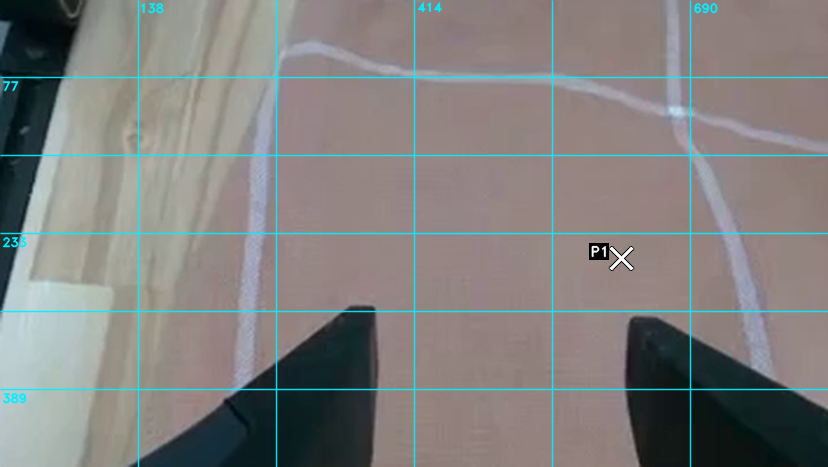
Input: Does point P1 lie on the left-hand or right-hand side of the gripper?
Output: right
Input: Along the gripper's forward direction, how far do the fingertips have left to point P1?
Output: 187 millimeters
